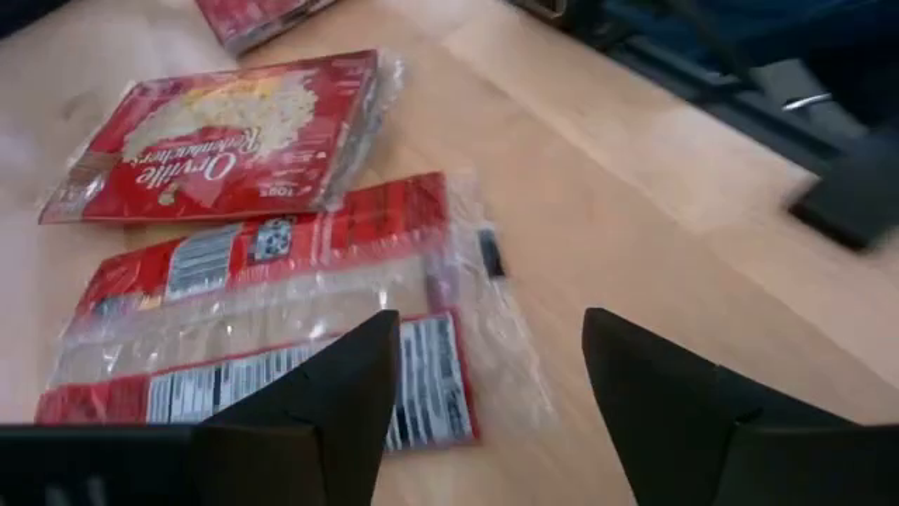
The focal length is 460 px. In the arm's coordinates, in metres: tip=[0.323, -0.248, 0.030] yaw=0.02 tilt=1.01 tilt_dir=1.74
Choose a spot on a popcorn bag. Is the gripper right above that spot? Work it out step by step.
Popcorn bag: pixel (235, 145)
Where the gripper would land: (517, 396)
Offset right in the picture ≈ -0.126 m
Offset up in the picture ≈ 0.131 m
Picture right, in the arm's axes = (cos(yaw), sin(yaw)) = (cos(0.02), sin(0.02)) = (1.000, 0.020)
Picture up, in the arm's axes = (-sin(yaw), cos(yaw)) = (-0.020, 1.000)
Move = offset right × picture right + offset up × picture up = -0.126 × (1.000, 0.020) + 0.131 × (-0.020, 1.000) = (-0.129, 0.128) m
Target = tip + move = (0.323, -0.248) + (-0.129, 0.128) = (0.194, -0.120) m
Length of the move = √((-0.129)² + 0.128²) = 0.182 m
Lined up (within 0.02 m)? 0.182 ≥ 0.02, so no
